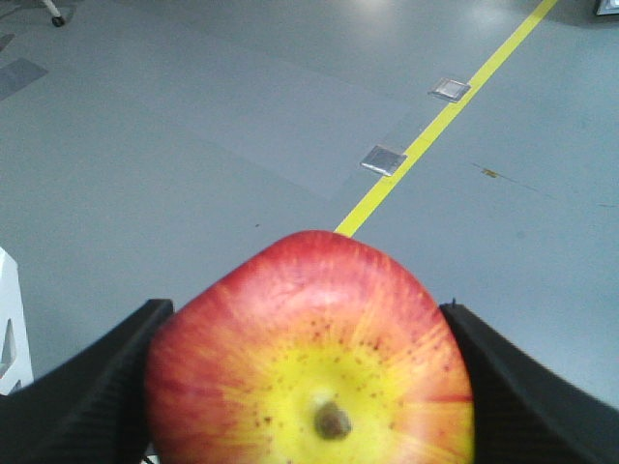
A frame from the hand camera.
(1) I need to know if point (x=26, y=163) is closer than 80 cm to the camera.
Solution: Nope.
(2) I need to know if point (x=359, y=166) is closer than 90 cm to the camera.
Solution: Nope.
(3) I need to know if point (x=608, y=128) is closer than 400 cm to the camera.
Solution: Yep.
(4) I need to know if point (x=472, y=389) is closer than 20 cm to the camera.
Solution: Yep.
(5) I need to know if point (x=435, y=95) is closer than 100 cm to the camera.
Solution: Nope.
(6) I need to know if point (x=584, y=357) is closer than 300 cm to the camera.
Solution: Yep.
